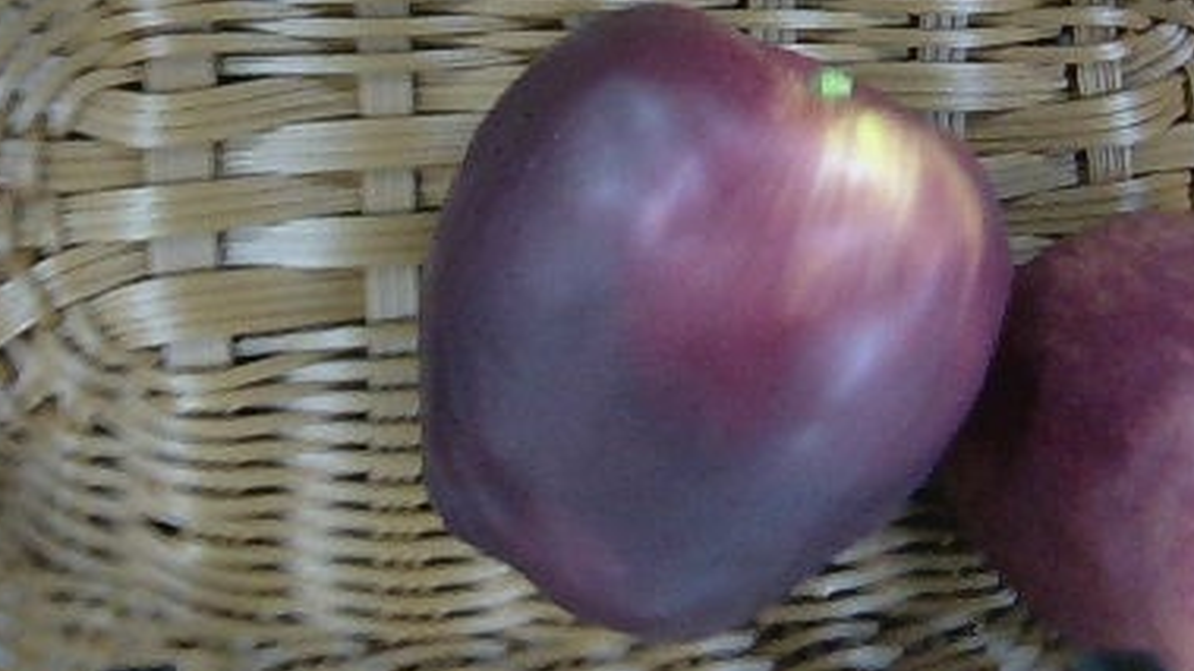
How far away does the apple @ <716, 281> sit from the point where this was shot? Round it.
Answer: ~18 cm
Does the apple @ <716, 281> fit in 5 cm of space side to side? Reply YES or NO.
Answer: NO
